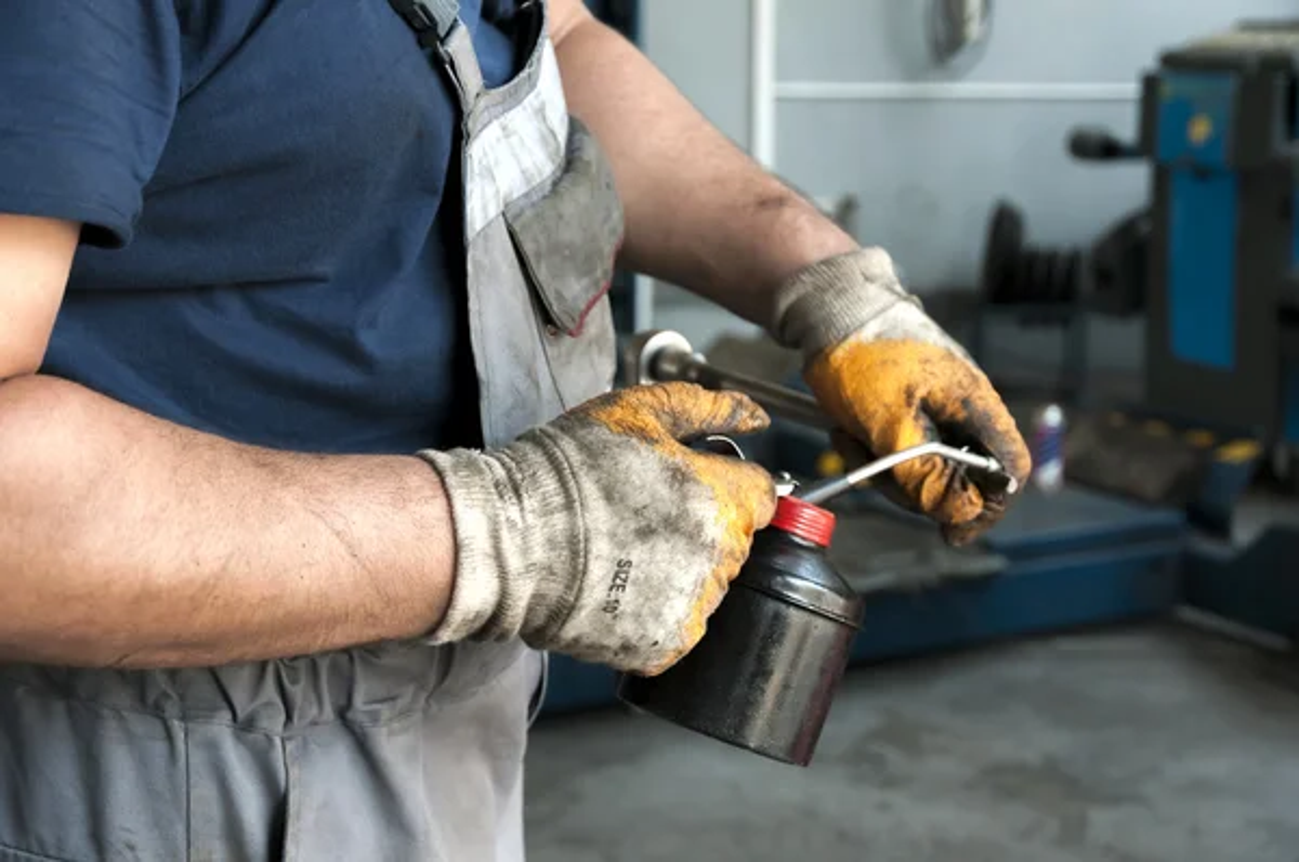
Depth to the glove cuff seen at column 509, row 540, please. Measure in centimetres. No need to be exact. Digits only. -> 114
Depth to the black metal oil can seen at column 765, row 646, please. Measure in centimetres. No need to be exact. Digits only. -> 125
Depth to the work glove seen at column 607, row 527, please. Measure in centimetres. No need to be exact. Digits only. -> 116
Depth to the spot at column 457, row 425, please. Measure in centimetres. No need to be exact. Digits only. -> 128
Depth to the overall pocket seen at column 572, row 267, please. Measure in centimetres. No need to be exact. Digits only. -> 131
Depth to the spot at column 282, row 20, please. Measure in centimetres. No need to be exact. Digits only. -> 112
